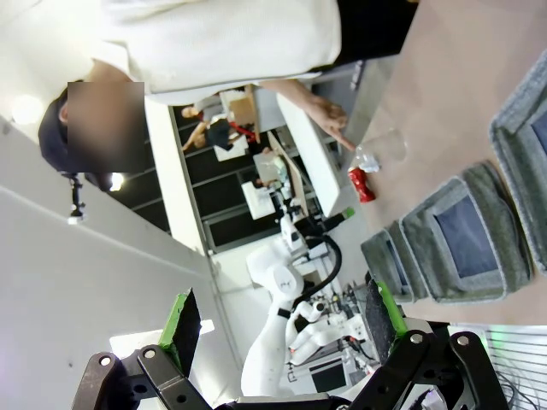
> Please tell me whether the surface at x=187, y=194 or the surface at x=385, y=189 is farther from the camera.
A) the surface at x=187, y=194
B) the surface at x=385, y=189
A) the surface at x=187, y=194
> So how far away from us is the surface at x=157, y=140 in this picture?
A) 10.1 feet
B) 17.2 feet
B) 17.2 feet
> The surface at x=58, y=27 is how far from the camera?
A) 4.0 feet
B) 7.8 feet
B) 7.8 feet
> Tell me the distance between the surface at x=143, y=279 and the surface at x=265, y=110.
A) 11.2 feet
B) 4.8 feet
C) 7.4 feet
C) 7.4 feet
> How far does the camera sit from the surface at x=265, y=110?
A) 11.1 feet
B) 22.5 feet
C) 91.9 feet
D) 45.4 feet
A) 11.1 feet
